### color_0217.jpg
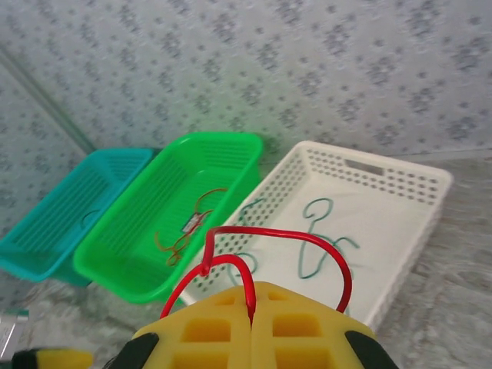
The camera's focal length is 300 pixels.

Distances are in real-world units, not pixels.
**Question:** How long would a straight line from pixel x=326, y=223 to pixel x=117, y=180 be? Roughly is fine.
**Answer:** It's about 62 cm.

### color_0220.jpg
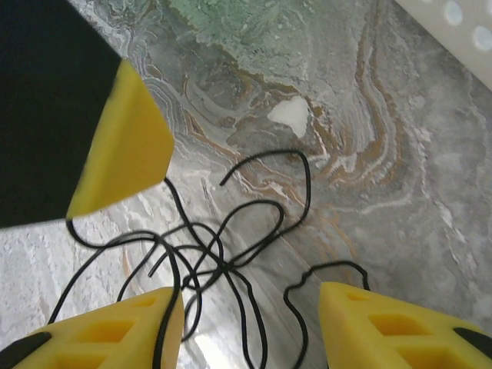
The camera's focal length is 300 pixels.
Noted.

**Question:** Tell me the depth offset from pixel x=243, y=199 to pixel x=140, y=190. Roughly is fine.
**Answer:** Looks like -6 cm.

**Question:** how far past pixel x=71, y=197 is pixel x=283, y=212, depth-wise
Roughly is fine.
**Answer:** 7 cm.

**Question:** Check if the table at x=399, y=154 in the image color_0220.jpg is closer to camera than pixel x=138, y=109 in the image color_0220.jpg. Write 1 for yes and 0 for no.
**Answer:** 0

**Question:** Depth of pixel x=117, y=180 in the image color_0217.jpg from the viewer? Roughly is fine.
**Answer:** Roughly 85 cm from the viewpoint.

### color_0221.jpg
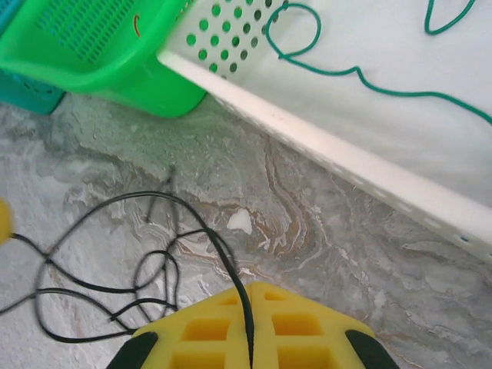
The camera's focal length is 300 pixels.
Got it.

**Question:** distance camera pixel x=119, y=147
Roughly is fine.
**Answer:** 32 cm.

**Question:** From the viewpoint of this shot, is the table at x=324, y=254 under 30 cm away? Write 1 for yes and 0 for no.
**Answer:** 1

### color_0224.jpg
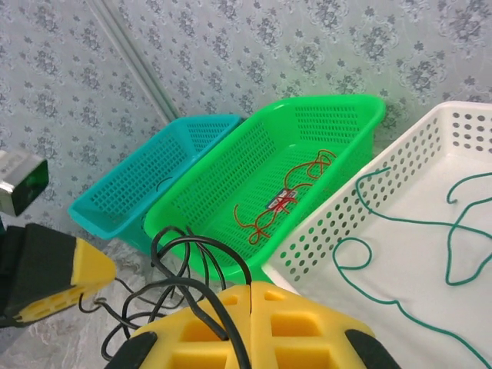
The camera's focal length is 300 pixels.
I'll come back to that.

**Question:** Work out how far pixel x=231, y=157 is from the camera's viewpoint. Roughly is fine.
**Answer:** 57 cm or so.

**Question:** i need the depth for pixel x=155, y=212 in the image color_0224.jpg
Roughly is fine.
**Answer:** Depth: 48 cm.

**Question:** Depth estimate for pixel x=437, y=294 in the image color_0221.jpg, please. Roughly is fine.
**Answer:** 16 cm or so.

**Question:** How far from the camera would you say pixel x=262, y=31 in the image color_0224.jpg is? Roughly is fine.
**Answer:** Roughly 53 cm.

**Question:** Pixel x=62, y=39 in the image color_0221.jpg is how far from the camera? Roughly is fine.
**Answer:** I'd say 36 cm.

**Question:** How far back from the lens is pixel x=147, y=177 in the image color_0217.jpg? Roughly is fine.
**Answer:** About 65 cm from the camera.

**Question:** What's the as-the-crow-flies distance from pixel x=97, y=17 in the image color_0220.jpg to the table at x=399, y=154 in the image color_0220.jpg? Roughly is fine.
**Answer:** Straight line: 23 cm.

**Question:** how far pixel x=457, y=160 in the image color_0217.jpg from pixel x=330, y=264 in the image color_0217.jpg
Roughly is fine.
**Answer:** 28 cm

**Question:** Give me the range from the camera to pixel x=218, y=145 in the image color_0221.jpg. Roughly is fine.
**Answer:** It's 26 cm away.

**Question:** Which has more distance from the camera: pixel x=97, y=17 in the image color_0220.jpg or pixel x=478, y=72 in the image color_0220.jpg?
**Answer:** pixel x=97, y=17 in the image color_0220.jpg

